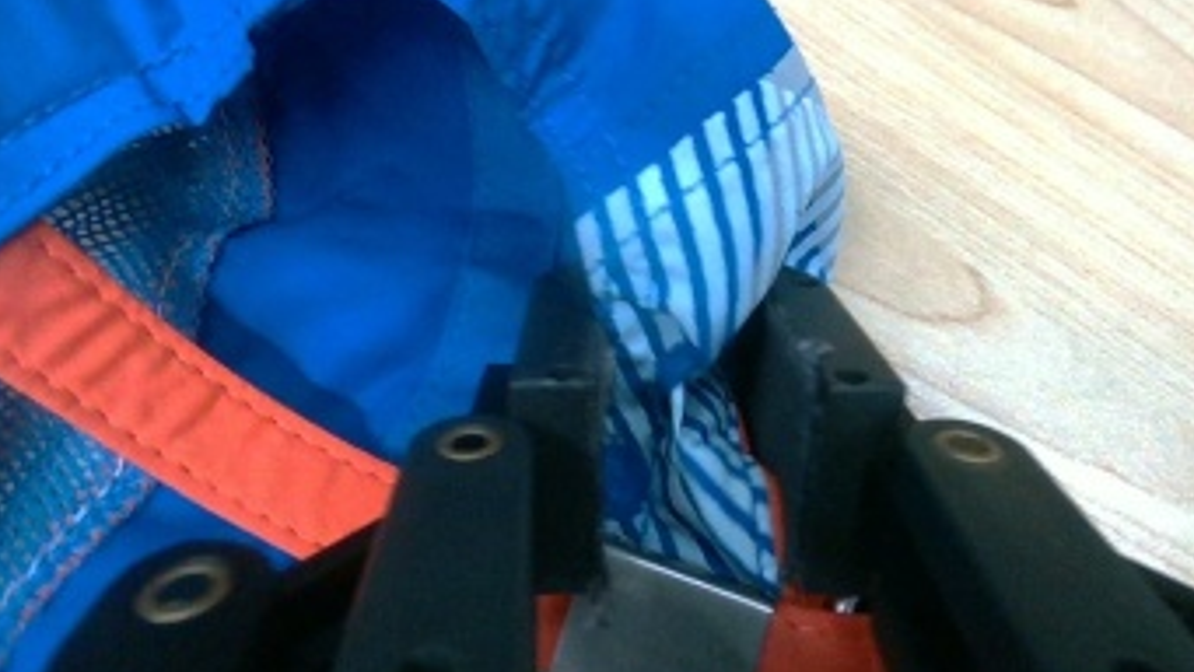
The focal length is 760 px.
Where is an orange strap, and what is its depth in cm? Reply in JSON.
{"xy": [33, 313], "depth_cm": 8.1}
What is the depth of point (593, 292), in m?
0.08
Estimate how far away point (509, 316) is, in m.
0.10
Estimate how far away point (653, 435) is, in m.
0.08
